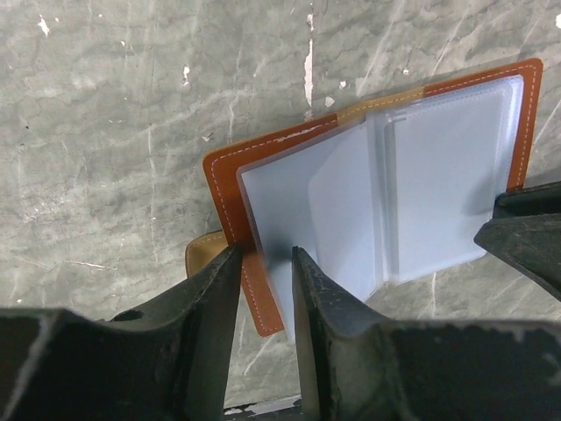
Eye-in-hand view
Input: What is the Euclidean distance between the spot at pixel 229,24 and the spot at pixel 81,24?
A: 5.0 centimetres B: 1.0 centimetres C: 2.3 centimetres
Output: A: 5.0 centimetres
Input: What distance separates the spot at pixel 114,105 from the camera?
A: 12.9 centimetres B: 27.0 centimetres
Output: A: 12.9 centimetres
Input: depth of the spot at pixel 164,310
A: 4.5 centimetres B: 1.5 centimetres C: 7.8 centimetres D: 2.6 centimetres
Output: C: 7.8 centimetres
